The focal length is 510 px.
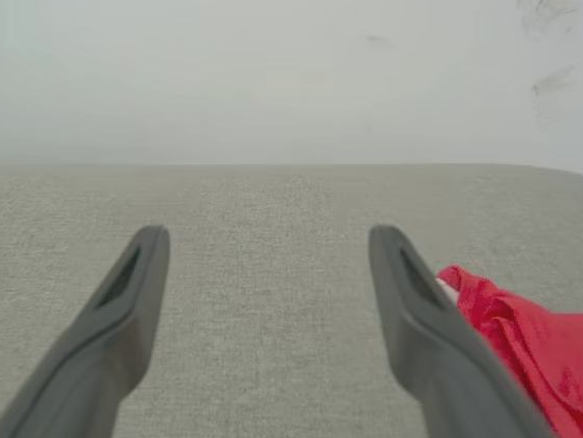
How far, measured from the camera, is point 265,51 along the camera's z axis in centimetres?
55.3

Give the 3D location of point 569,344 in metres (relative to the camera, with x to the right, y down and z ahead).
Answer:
(0.126, 0.057, 0.236)

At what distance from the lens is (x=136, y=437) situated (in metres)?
0.221

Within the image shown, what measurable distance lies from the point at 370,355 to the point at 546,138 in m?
0.478

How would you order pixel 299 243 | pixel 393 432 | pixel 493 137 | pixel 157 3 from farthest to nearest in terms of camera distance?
pixel 493 137, pixel 157 3, pixel 299 243, pixel 393 432

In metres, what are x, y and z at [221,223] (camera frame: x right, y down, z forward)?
(-0.050, 0.003, 0.363)

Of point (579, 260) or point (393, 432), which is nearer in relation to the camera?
point (393, 432)

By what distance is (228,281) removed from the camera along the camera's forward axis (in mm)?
308

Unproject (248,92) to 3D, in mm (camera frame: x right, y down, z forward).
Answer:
(-49, -144, 576)

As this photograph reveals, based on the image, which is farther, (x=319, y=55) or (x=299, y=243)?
(x=319, y=55)

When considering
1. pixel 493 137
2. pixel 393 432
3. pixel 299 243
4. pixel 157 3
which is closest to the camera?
pixel 393 432

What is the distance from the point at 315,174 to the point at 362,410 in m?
0.236

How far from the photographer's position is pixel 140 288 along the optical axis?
9.2cm

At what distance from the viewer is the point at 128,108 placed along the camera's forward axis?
57.8 centimetres

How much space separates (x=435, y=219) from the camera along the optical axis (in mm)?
378

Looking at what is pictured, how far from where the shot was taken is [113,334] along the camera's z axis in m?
0.082

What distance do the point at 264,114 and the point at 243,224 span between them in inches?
10.31

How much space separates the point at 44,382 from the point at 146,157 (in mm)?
568

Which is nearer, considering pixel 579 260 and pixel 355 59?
pixel 579 260

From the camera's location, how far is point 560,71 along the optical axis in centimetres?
58.2

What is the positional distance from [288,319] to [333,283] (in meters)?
0.042

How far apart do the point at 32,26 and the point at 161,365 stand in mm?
444

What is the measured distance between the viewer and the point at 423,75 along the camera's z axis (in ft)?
1.890
